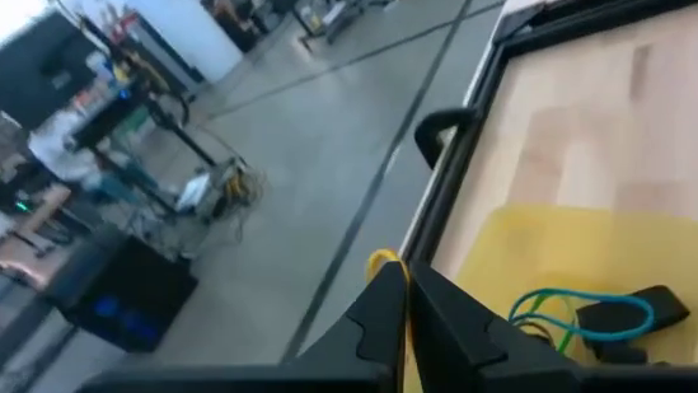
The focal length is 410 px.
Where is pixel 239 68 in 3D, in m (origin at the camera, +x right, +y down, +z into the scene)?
(-1.398, -1.647, 5.406)

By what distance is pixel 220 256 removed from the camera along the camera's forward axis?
2621 mm

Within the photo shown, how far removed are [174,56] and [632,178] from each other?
207.57 inches

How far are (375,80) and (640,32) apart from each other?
2704 millimetres

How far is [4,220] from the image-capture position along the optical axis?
2.49 metres

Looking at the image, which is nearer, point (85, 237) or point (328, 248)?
point (328, 248)

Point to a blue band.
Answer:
[584,313]

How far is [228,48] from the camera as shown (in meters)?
5.04

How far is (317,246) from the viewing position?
2091 mm

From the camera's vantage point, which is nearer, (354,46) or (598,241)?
(598,241)

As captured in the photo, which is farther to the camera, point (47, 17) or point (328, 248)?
point (47, 17)

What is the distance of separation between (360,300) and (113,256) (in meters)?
2.51

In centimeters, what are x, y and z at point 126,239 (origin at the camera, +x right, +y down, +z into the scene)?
(-121.3, 23.7, 229.4)

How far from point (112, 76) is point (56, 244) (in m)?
1.19

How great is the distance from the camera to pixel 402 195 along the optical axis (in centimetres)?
196.8

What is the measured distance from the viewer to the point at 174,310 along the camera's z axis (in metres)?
2.41

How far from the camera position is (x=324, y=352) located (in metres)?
0.06

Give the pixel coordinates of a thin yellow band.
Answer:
[407,276]

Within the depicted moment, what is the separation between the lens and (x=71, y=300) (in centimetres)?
209.5
